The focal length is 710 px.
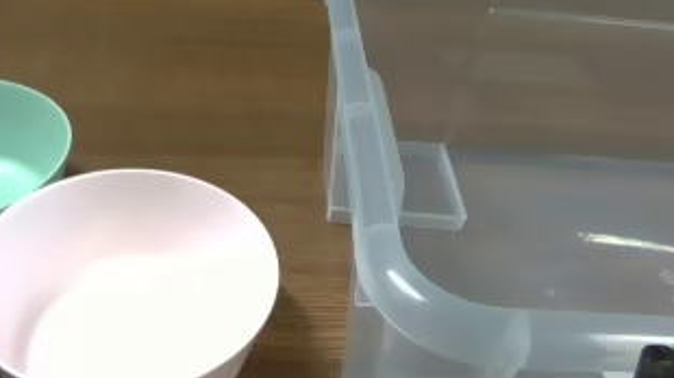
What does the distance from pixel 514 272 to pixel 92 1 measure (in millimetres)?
389

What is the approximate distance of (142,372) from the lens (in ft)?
0.938

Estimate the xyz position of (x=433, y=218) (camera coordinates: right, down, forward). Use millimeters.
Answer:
(51, 15, 385)

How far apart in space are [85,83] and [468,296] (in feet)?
0.904

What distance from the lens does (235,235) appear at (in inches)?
11.96

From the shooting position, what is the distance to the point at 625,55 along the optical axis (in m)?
0.407

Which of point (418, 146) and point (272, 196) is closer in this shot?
point (272, 196)

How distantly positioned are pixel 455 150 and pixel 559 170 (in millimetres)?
64

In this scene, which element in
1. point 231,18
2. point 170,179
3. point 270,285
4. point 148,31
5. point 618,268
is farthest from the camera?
point 231,18

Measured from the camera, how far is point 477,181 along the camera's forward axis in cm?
41.9

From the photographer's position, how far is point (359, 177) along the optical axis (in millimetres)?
189

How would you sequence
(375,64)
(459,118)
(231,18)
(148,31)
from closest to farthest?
(375,64), (459,118), (148,31), (231,18)

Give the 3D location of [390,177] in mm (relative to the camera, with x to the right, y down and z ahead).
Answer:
(14, -3, 190)

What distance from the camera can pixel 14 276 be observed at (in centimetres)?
28.4

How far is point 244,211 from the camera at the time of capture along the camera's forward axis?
0.981 ft

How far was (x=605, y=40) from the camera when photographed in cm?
40.1

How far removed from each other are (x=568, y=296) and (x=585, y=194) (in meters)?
0.091

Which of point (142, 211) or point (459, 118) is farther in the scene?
point (459, 118)

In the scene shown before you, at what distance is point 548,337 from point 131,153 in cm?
29.6

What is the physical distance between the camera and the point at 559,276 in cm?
36.6

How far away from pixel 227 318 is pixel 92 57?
256 mm

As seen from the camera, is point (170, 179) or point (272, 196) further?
point (272, 196)

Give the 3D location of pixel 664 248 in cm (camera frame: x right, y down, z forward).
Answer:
(17.6, 3.1, 39.4)
